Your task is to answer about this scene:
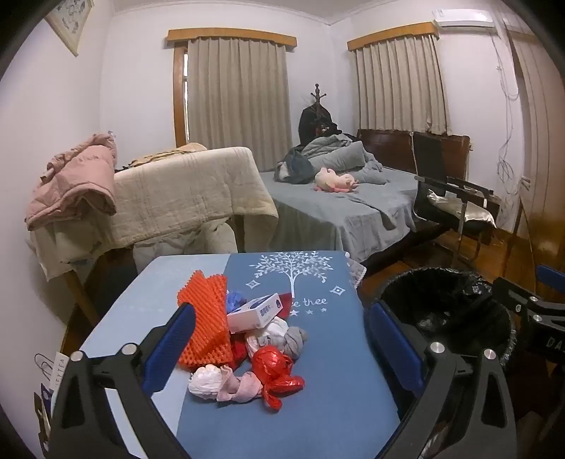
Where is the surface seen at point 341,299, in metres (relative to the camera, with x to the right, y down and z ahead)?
(0.119, 0.119, 0.415)

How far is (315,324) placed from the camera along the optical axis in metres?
0.36

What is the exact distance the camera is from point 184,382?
25.2 centimetres

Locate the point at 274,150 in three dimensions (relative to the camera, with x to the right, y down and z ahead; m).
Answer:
(-0.115, -1.256, 2.854)

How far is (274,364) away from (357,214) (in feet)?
3.07

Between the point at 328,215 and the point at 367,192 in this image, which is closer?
the point at 328,215

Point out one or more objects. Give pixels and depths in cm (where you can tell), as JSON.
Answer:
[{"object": "grey-and-white wad", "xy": [283, 337], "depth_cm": 30.1}, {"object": "small white carton", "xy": [254, 313], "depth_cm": 29.0}, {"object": "pale pink bag", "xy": [226, 385], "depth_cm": 22.2}, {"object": "pink jacket", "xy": [74, 179]}, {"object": "blue crumpled scrap", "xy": [236, 299], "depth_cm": 34.5}, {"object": "red foil-like bag", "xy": [277, 370], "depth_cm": 24.6}]

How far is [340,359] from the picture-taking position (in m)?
0.29

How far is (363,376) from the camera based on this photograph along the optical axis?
0.839 ft

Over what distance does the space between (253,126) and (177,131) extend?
99.2 centimetres

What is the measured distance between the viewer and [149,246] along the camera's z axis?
184.2 cm

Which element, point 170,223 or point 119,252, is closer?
point 170,223

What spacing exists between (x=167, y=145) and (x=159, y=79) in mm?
916

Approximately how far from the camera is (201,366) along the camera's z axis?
26.0 centimetres

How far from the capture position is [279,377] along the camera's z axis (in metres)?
0.24

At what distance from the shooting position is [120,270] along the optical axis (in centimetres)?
145.4

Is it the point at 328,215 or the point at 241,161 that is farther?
the point at 328,215

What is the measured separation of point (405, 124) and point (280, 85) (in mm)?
1787
